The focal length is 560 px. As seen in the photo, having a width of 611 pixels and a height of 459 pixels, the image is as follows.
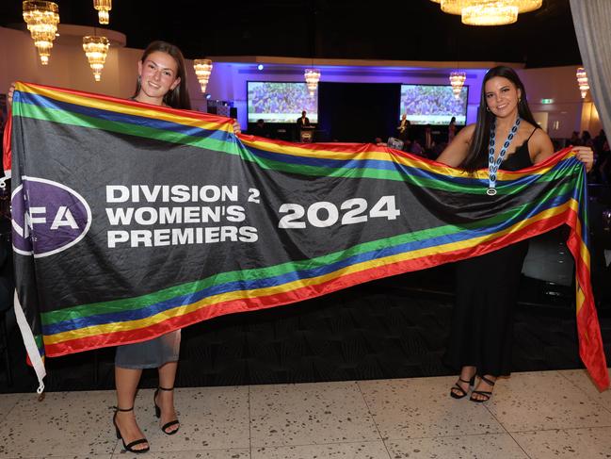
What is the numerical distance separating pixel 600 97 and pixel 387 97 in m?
16.2

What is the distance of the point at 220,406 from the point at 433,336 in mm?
1707

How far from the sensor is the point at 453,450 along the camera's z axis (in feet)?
7.89

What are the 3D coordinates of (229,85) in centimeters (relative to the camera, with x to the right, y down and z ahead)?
(-230, -434, 1681)

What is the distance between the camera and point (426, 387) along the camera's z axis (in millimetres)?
3008

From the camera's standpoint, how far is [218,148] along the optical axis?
2383mm

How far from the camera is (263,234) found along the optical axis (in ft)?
8.19

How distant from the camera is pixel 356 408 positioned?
109 inches

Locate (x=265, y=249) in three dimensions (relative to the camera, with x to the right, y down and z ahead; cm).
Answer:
(-18, 9, 251)

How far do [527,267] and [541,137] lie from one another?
236 cm

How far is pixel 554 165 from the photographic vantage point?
8.89 ft

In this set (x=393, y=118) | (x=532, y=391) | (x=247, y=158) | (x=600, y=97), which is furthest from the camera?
(x=393, y=118)

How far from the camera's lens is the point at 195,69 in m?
13.6

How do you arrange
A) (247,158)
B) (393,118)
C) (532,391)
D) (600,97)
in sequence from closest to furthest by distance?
1. (600,97)
2. (247,158)
3. (532,391)
4. (393,118)

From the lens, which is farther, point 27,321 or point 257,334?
point 257,334

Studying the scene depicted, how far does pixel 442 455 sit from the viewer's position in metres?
2.36

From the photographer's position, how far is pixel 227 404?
2.78 meters

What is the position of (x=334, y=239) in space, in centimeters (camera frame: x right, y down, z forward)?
(14, 5, 262)

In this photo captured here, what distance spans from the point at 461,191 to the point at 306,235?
0.80 meters

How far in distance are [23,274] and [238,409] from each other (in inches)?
47.0

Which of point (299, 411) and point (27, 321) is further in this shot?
point (299, 411)

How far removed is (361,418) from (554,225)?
1.34m

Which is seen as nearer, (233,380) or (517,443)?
(517,443)
